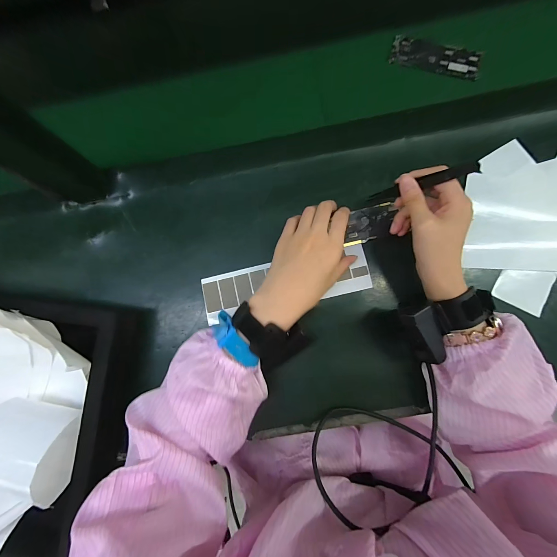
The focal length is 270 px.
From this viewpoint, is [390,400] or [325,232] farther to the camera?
[390,400]

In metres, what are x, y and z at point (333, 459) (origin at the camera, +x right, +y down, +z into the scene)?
(0.077, 0.252, 0.379)

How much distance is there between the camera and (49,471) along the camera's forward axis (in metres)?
0.286

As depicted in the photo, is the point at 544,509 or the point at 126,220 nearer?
the point at 544,509

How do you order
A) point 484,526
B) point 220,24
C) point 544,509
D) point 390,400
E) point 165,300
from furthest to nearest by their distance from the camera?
1. point 220,24
2. point 165,300
3. point 390,400
4. point 544,509
5. point 484,526

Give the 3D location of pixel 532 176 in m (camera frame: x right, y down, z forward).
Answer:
(0.325, -0.130, 0.348)

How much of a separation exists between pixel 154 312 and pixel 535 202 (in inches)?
20.19

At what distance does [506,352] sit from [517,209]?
201 millimetres

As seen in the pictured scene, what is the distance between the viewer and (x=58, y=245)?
1.257ft

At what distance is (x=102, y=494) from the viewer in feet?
0.774

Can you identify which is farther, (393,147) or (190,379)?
(393,147)

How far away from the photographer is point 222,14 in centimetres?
52.4

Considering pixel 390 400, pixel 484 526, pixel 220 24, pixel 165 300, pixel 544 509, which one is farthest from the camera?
pixel 220 24

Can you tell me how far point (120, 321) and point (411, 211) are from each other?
35.8cm

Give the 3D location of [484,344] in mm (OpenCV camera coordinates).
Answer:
(208, 67, 275)

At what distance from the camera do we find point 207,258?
1.224ft

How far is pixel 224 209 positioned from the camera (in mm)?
380

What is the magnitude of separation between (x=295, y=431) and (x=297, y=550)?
12.1 centimetres

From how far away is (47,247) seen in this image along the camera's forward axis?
386 millimetres

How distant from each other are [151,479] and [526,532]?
320 mm

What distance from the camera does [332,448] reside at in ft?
1.282

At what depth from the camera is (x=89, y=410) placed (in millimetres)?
314

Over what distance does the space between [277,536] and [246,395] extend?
0.352ft
